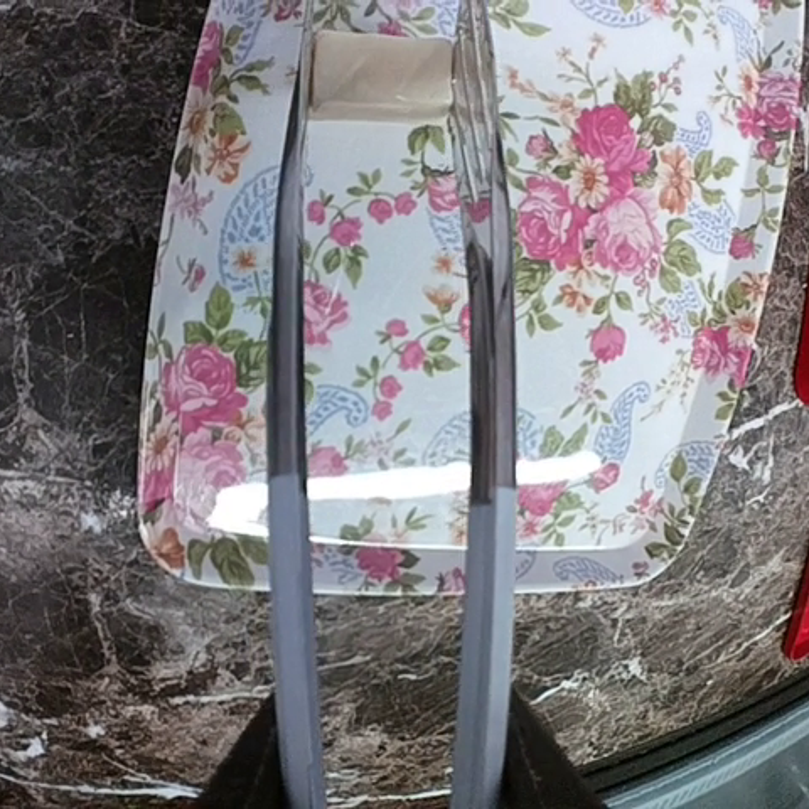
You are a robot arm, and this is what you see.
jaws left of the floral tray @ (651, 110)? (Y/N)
Y
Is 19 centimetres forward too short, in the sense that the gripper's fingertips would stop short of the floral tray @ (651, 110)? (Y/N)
N
